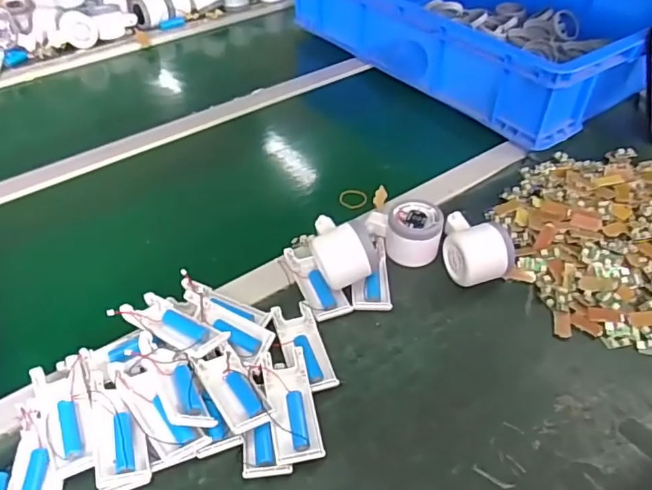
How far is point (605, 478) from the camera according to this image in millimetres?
417

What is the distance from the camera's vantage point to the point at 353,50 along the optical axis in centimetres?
97.3

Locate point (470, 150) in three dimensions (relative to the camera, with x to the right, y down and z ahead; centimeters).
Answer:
(23.7, -15.2, 89.9)

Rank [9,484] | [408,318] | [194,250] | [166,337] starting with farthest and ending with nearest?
1. [194,250]
2. [408,318]
3. [166,337]
4. [9,484]

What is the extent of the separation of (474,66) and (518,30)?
25.1 centimetres

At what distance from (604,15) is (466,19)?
236 millimetres

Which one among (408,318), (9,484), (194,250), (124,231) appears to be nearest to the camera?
(9,484)

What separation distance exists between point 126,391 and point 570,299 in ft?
1.434

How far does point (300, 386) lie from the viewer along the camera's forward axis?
0.465 meters

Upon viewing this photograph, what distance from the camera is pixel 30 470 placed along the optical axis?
0.408 metres

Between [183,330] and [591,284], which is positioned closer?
[183,330]

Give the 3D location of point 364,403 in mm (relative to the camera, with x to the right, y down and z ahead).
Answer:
(35, 142, 471)

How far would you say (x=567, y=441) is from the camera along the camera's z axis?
1.441 ft

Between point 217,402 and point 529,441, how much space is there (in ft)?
0.874

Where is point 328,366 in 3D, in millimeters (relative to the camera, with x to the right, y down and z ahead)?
(3, 114, 491)

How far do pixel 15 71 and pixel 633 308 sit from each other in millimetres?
987

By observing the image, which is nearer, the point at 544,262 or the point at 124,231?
the point at 544,262

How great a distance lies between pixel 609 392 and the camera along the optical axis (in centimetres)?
47.5

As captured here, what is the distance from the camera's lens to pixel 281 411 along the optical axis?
443 millimetres

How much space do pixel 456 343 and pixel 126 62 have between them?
0.879 meters

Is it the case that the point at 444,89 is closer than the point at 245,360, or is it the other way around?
the point at 245,360

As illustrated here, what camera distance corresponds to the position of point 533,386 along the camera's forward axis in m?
0.484

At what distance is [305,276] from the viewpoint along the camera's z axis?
1.882 feet
